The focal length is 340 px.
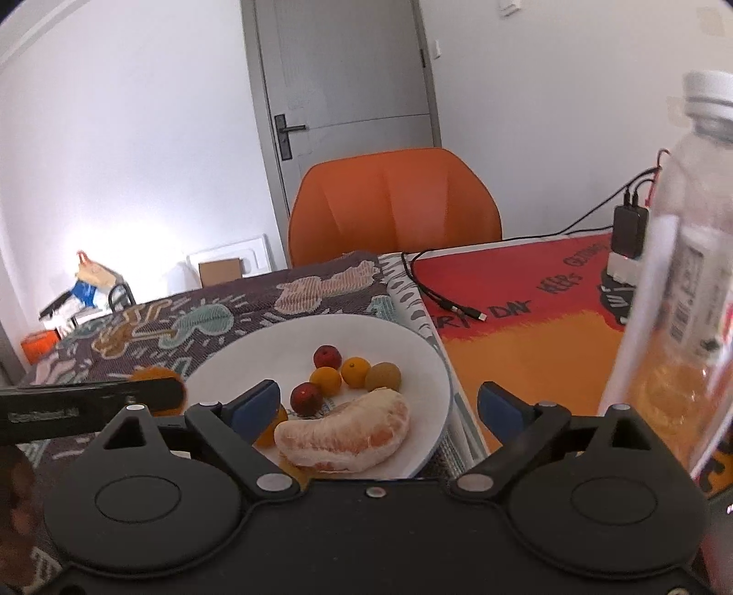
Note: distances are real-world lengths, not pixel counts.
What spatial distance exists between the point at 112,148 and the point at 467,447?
206.8cm

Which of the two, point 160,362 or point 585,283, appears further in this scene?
point 585,283

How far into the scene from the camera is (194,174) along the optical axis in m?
1.467

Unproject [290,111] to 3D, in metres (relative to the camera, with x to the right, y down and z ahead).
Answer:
(-0.412, -0.915, 1.419)

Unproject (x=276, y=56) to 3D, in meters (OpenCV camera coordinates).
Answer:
(-0.480, -1.181, 1.281)

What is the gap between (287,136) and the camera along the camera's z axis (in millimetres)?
1472

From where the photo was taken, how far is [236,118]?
1.387 m

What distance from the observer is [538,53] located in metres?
0.651

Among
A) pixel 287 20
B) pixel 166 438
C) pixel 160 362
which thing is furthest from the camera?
pixel 287 20

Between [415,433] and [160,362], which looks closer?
[415,433]

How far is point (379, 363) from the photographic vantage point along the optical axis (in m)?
0.249

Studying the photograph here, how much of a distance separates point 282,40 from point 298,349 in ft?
5.443

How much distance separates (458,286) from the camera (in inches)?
16.55

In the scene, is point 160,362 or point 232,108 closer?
point 160,362

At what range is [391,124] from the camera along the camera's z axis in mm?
1522

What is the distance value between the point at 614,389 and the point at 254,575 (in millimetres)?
177

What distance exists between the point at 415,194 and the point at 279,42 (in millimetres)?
1244

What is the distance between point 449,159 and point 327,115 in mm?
991

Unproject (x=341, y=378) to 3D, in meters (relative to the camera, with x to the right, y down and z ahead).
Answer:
(-0.026, 0.059, 0.258)

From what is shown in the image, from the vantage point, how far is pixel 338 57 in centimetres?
133.4

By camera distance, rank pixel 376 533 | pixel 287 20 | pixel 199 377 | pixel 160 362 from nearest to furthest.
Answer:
pixel 376 533
pixel 199 377
pixel 160 362
pixel 287 20

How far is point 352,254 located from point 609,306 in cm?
40.5

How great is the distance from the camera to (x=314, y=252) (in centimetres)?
71.8
